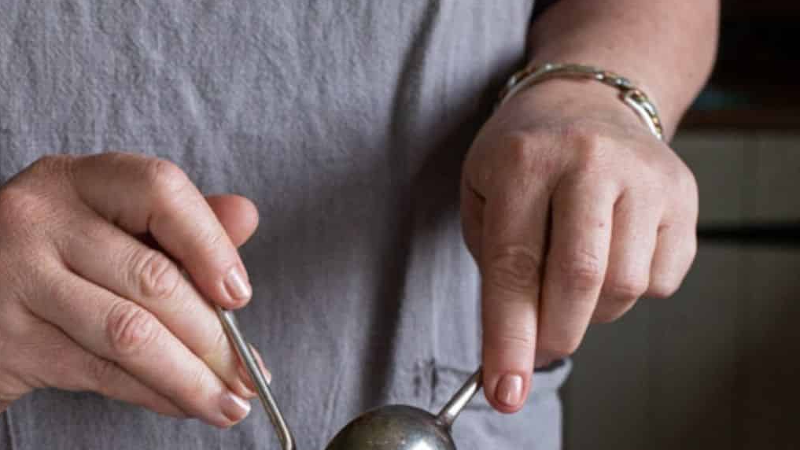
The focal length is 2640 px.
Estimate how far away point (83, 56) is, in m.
0.828
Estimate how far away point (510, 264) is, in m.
0.770
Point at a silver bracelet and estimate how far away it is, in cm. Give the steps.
Pixel: (586, 74)
Edges: (510, 74), (658, 110)
Apparent size = √((658 - 510)² + (110 - 74)²) = 152 px
Actual size ≈ 4.9 cm
Distance = focal length · actual size / apparent size = 2640 · 4.9 / 152 = 85.1 cm
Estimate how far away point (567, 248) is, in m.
0.761
